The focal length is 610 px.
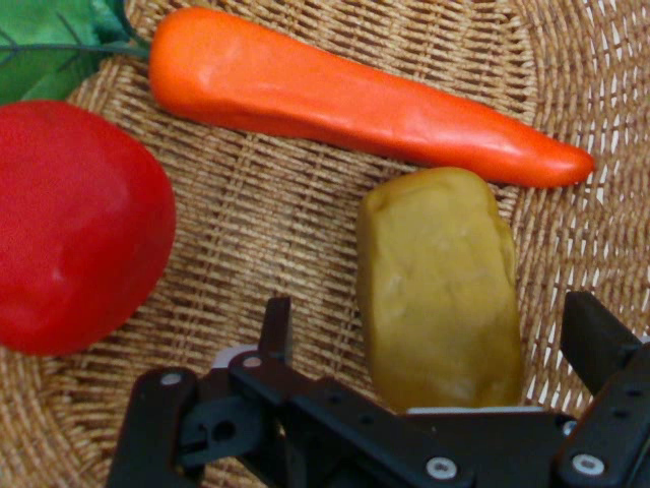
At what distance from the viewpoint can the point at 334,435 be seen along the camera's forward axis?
0.355ft

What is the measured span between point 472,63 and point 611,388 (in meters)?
0.19

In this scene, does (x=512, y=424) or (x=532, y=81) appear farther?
(x=532, y=81)

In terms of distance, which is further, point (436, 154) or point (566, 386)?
point (436, 154)

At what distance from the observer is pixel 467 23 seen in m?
0.28

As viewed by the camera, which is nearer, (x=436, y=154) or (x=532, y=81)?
(x=436, y=154)

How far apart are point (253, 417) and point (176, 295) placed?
11.3 cm

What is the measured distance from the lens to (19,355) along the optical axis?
230mm

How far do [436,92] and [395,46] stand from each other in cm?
4.0

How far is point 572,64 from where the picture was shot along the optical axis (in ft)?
0.87

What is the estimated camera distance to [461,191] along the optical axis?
0.21m

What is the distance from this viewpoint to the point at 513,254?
20.4 cm

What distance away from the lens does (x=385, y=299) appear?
7.84 inches

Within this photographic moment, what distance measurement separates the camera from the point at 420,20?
0.903 feet

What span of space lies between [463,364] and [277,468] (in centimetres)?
7.9

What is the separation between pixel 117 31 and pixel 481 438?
198 mm

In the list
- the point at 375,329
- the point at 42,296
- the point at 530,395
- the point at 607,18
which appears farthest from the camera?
the point at 607,18

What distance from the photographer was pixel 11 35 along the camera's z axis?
8.45 inches

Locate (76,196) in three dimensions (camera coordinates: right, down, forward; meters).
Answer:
(-0.073, -0.014, 0.182)

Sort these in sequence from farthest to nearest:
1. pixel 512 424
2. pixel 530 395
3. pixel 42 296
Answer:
1. pixel 530 395
2. pixel 42 296
3. pixel 512 424

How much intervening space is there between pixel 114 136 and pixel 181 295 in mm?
69

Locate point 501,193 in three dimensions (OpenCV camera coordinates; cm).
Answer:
(7.3, -2.1, 25.7)

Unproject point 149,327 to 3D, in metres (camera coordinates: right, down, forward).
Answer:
(-0.068, 0.033, 0.237)
